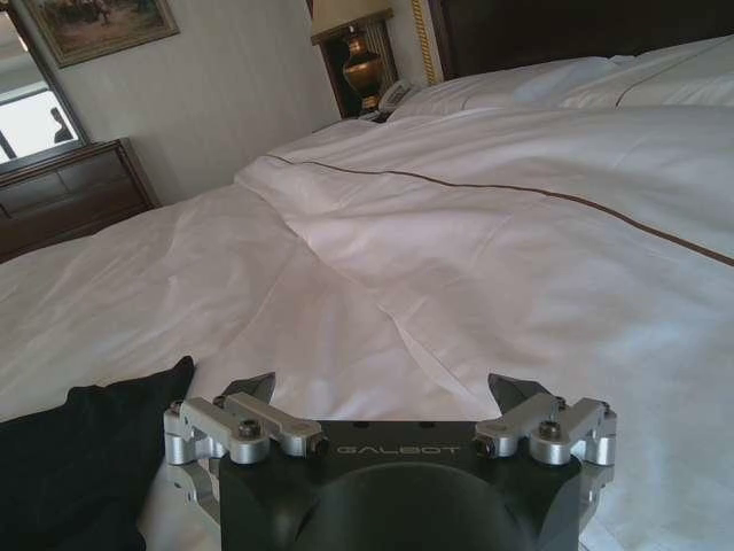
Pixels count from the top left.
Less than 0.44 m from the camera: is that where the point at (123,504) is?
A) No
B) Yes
B
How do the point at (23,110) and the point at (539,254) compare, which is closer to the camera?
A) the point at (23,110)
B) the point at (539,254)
B
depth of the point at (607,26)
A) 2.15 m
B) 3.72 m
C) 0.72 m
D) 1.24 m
D
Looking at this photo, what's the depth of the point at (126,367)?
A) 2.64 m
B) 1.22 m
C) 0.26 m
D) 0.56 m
D
